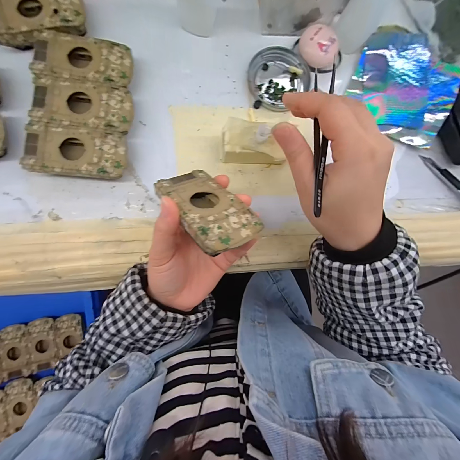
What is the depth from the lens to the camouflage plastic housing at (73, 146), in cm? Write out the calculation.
Edge pixels: (24, 144), (127, 159)
Real size across the line of sight ≈ 11.1 cm
Size in pixels = sqrt((127 - 24)^2 + (159 - 144)^2) = 104 px
Focal length ≈ 210 px
Distance from the camera = focal length * real size / size in pixels = 210 * 11.1 / 104 = 22.4 cm
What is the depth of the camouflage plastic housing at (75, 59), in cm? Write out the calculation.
Edge pixels: (34, 51), (133, 67)
Real size across the line of sight ≈ 11.3 cm
Size in pixels = sqrt((133 - 34)^2 + (67 - 51)^2) = 100 px
Distance from the camera = focal length * real size / size in pixels = 210 * 11.3 / 100 = 23.7 cm
